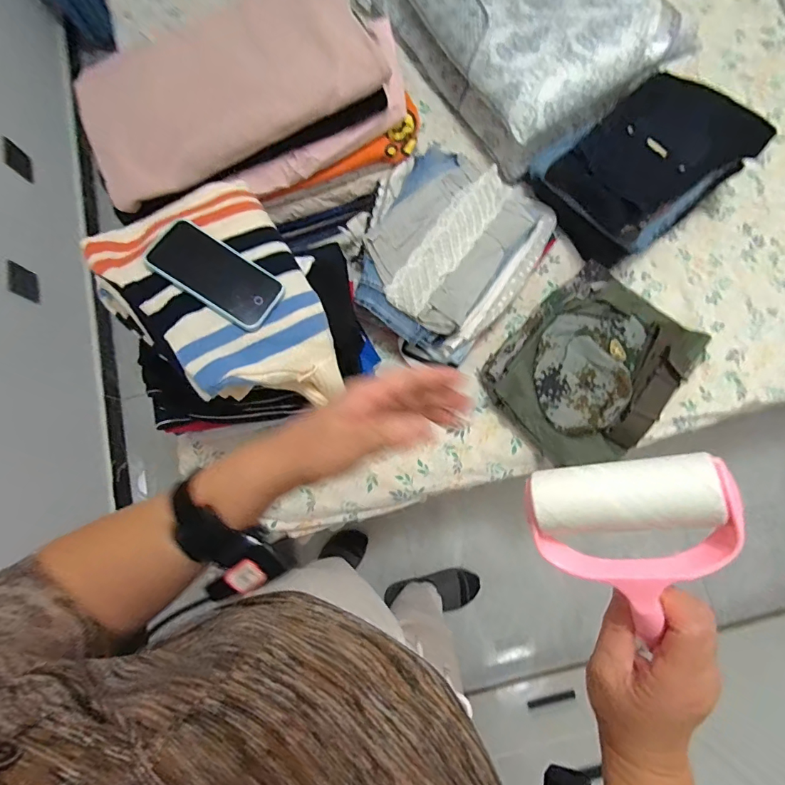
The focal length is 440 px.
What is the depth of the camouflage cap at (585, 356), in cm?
82.3
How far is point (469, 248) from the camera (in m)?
0.815
